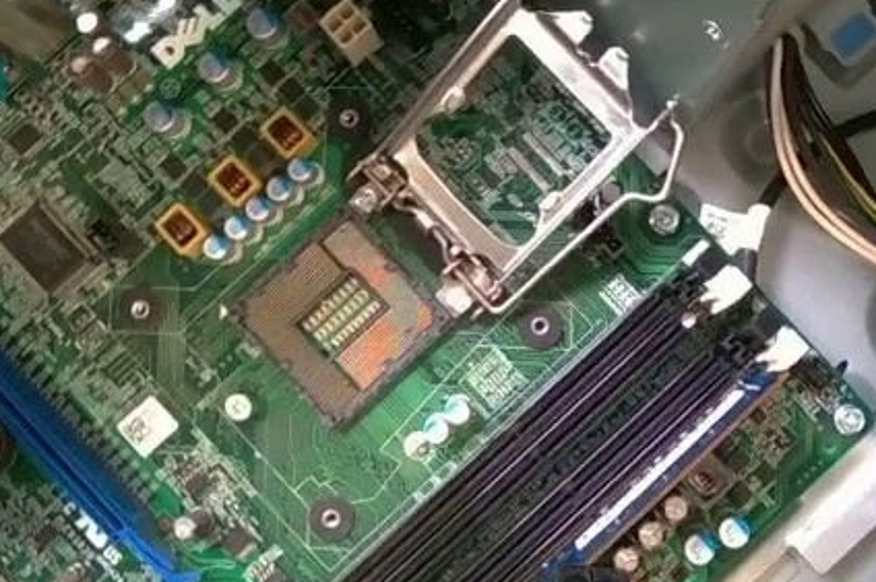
**Question:** Determine the physical width of the bare CPU socket.
(a) 0.9 in (b) 4.7 in (c) 1.6 in (d) 2.7 in
**Answer:** (c) 1.6 in

